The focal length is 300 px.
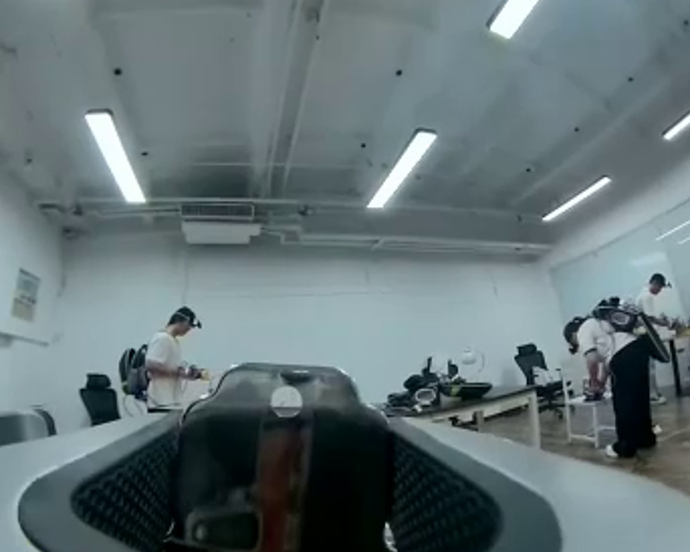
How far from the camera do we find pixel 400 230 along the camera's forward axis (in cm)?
456.9

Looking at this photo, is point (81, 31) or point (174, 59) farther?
point (174, 59)

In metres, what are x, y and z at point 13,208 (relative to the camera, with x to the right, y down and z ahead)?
(-3.215, -0.648, 1.845)

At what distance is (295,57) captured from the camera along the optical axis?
2.071 meters

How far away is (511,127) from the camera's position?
3478 mm

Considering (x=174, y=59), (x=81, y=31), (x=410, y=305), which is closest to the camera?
(x=81, y=31)

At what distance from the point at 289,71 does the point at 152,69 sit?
1106 mm

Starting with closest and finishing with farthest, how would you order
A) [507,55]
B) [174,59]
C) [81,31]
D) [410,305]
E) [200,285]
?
[81,31] → [174,59] → [507,55] → [200,285] → [410,305]

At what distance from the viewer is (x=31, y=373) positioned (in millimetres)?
2129

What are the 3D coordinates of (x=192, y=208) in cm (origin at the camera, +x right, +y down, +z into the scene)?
(-164.0, -73.8, 296.1)

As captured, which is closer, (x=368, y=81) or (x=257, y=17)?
(x=257, y=17)

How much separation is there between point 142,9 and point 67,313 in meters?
3.423

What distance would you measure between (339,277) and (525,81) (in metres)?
3.247

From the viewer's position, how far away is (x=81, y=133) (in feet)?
6.524

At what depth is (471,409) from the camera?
1.932 m

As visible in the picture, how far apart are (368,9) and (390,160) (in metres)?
2.040

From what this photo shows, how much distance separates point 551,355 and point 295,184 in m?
5.267

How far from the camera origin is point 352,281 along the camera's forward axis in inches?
166.75

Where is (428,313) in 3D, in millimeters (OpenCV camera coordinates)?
(1237, 549, 4493)

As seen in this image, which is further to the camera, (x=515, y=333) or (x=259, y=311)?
(x=515, y=333)

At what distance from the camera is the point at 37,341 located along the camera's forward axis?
2289 mm

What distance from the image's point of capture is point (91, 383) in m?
2.431

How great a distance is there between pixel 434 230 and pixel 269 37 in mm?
3709
